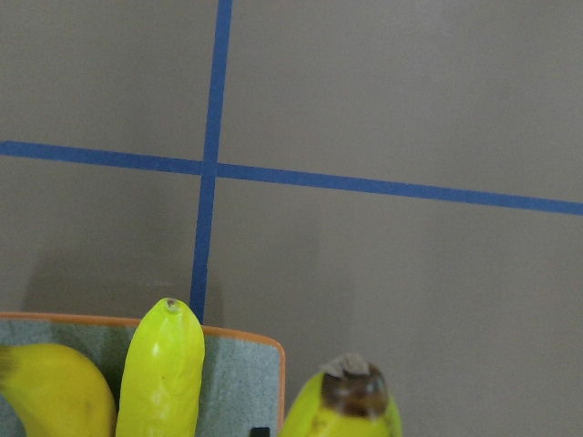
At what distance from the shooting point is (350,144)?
0.32m

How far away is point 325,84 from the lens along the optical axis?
315 mm

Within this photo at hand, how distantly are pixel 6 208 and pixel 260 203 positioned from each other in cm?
16.6

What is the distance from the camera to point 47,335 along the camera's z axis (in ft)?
0.74

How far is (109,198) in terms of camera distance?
0.937ft

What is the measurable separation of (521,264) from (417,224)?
9.2 cm

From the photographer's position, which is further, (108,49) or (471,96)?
(471,96)

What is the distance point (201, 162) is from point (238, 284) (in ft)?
0.29

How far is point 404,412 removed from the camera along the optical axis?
309 mm

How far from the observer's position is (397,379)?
309mm

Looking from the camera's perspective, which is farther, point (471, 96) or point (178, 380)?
point (471, 96)

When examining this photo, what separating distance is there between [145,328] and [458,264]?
24.6cm

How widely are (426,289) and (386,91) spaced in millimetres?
153

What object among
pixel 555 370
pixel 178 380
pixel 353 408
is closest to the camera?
pixel 353 408

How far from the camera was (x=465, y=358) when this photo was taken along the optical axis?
319 millimetres

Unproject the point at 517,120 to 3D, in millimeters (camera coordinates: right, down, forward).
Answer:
(182, -80, 339)

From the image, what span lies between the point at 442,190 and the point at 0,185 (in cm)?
31.0

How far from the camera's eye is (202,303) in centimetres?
29.1

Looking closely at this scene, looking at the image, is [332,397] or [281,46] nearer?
[332,397]

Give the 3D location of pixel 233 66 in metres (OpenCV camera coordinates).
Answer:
(-0.042, -0.111, 0.305)

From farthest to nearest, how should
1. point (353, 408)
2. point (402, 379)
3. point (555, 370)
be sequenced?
1. point (555, 370)
2. point (402, 379)
3. point (353, 408)

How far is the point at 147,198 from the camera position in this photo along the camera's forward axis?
29.0 cm

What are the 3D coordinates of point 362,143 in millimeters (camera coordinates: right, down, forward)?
(53, -58, 316)
